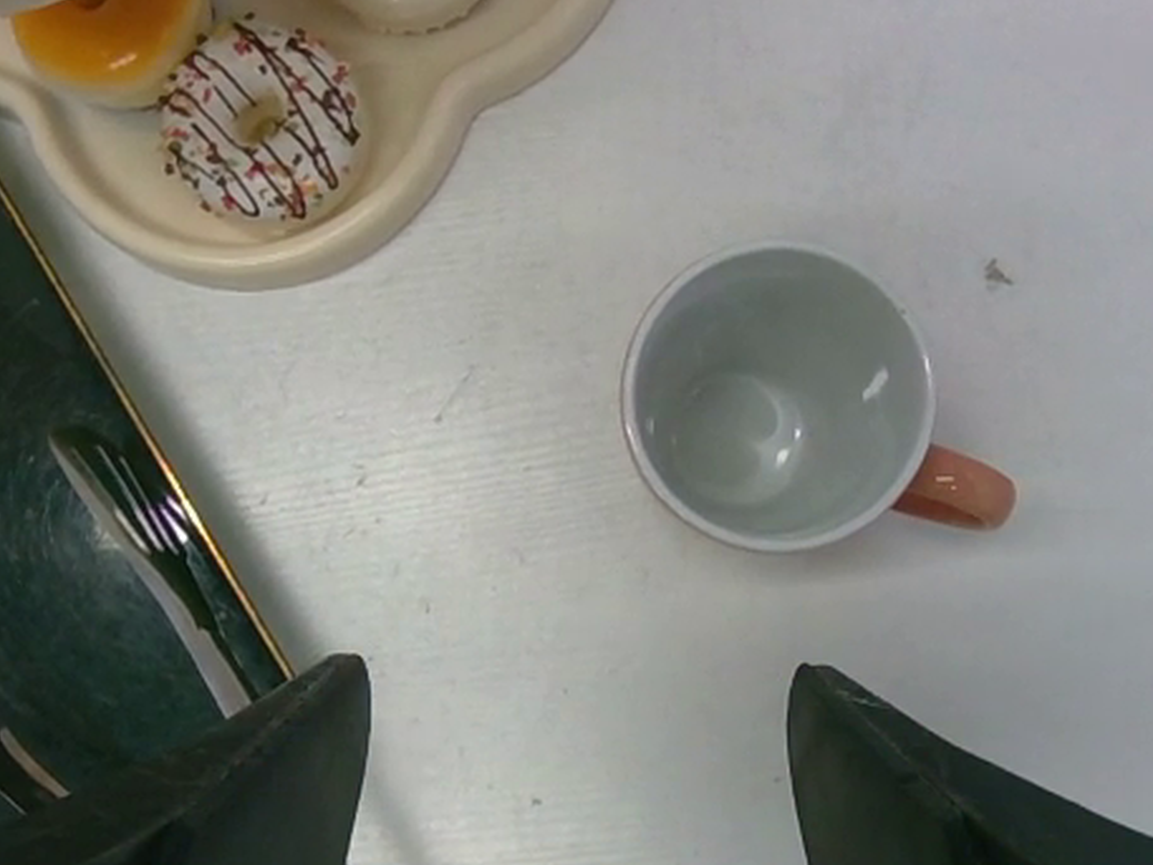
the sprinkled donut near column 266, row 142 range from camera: 330 mm
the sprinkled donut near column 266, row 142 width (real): 66 mm
